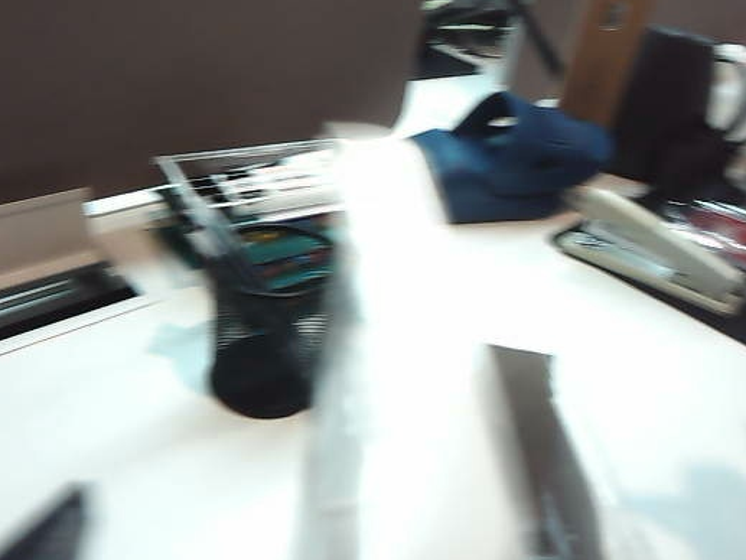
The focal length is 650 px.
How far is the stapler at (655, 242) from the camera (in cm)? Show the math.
Actual span ≈ 5.8 cm
Endpoints: (640, 281), (664, 222)
Span in pixels = √((664 − 640)² + (281 − 222)²) = 64 px
Depth = focal length × actual span / span in pixels = 650 × 5.8 / 64 = 58.9 cm
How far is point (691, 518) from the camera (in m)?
0.391
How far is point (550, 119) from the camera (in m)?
0.696
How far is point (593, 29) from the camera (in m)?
0.731
